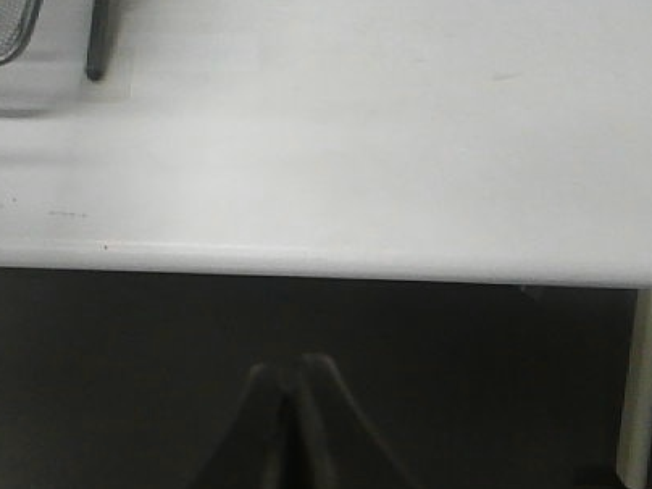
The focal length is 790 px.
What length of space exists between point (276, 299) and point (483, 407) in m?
0.33

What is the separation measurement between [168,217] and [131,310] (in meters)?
0.80

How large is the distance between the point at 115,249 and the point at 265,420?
0.34m

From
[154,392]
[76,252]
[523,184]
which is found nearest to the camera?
[76,252]

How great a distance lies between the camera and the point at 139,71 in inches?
18.59

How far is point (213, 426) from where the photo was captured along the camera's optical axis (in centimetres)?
113.5

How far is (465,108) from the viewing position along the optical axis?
1.537 feet

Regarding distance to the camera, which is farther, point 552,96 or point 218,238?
point 552,96

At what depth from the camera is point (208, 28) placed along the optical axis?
490mm

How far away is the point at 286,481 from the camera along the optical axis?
85 millimetres

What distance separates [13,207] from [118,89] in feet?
0.31

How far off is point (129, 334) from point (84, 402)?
0.11 meters

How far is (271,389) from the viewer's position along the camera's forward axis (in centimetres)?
10.4

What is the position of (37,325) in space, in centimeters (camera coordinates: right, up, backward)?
(-43.1, -12.1, -117.9)

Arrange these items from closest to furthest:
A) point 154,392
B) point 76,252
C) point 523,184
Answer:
point 76,252 < point 523,184 < point 154,392

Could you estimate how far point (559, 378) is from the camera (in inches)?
45.62

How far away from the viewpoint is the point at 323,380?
0.11 meters

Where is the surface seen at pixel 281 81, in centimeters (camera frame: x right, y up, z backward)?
(-2.7, 9.8, -47.3)

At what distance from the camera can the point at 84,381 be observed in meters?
1.15

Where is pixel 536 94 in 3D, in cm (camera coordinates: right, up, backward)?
(12.4, 8.9, -47.5)

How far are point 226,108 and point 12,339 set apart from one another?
850 millimetres

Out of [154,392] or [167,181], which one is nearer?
[167,181]
